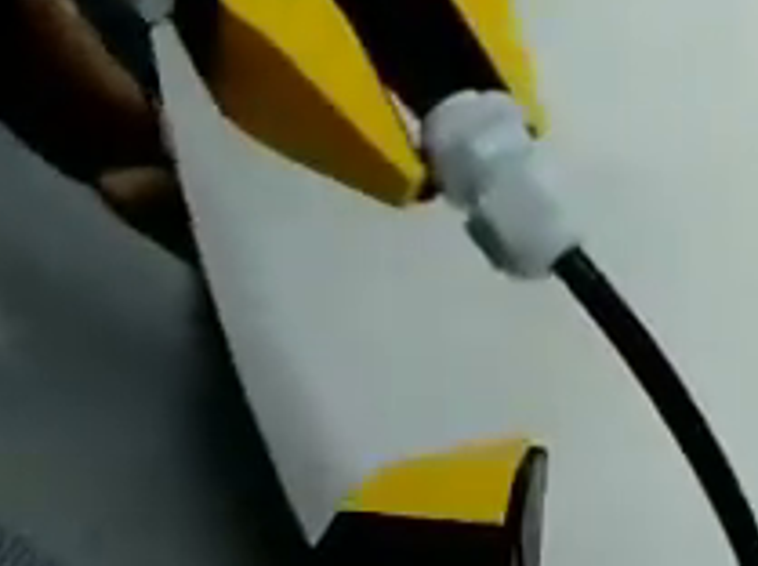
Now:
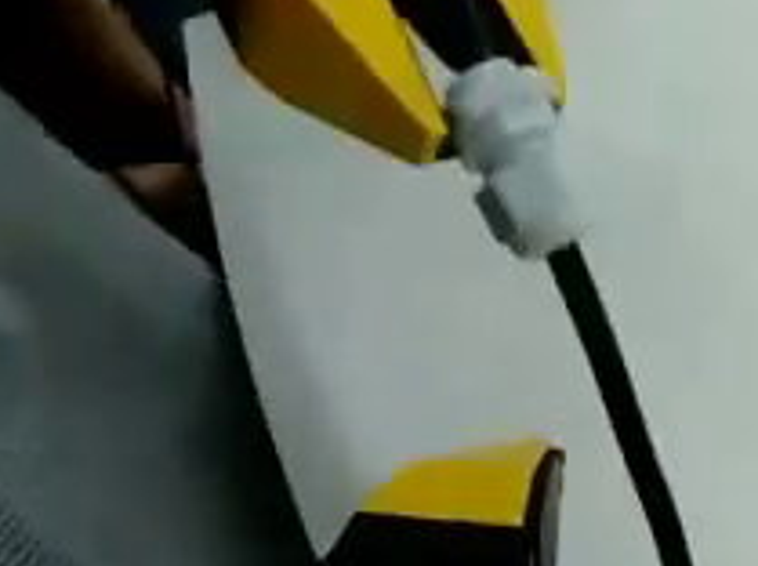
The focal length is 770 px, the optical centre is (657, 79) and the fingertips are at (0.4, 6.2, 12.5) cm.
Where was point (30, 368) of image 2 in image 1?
[19, 381]
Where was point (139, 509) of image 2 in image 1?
[126, 508]
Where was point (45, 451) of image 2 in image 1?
[32, 459]
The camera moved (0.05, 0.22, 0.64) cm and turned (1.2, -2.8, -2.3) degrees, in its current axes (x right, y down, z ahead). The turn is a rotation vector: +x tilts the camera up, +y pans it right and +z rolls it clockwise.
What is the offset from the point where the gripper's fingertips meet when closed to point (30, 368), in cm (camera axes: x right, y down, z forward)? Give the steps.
Match in image 1: (19, 381)
Lens distortion: too large to triangulate
Depth ≈ 20.1 cm
Right of the camera ≈ -23.5 cm
Down from the camera ≈ 10.8 cm
Offset = (right, down, depth) − fingertips = (-23.5, 10.8, 20.1) − (0.4, 6.2, 12.5) = (-23.9, 4.6, 7.6) cm
Is that point where the fingertips would close? no
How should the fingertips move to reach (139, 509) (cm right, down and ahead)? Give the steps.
Match in image 1: (126, 508)
Lens distortion: too large to triangulate
Depth ≈ 21.1 cm
Right of the camera ≈ -19.9 cm
Down from the camera ≈ 16.5 cm
Offset = (right, down, depth) − fingertips = (-19.9, 16.5, 21.1) − (0.4, 6.2, 12.5) = (-20.3, 10.3, 8.6) cm
Is that point where the fingertips would close? no
